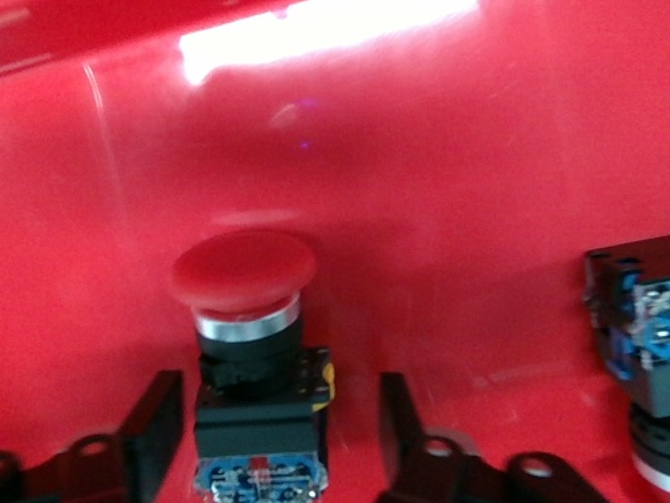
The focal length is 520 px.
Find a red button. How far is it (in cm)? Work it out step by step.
Location: (244, 270)
Endpoints: (172, 280), (315, 262)
Span in the image = sqrt((315 - 172)**2 + (280 - 262)**2) = 144 px
True span ~ 3.9 cm
Distance from the camera = focal length * true span / span in the image = 520 * 3.9 / 144 = 14.1 cm
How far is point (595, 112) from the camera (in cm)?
14.7
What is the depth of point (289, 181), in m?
0.151
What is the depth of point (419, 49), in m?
0.143
